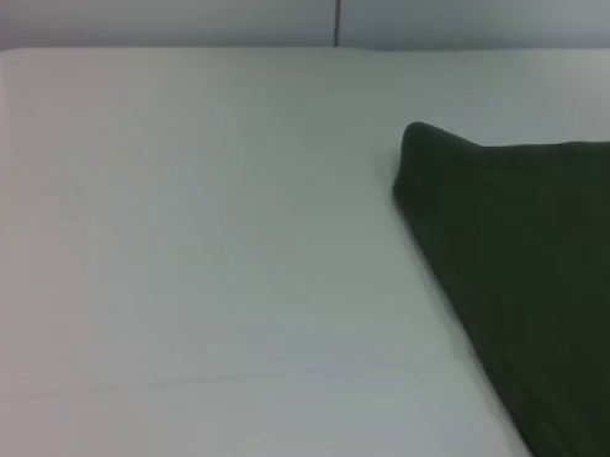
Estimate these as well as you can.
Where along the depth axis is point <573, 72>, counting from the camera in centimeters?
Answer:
About 83.9 centimeters.
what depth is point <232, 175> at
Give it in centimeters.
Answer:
About 57.6 centimeters.
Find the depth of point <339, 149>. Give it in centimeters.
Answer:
About 62.8 centimeters.
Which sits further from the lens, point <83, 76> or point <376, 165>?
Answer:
Point <83, 76>.
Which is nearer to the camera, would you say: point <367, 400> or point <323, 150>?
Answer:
Point <367, 400>.
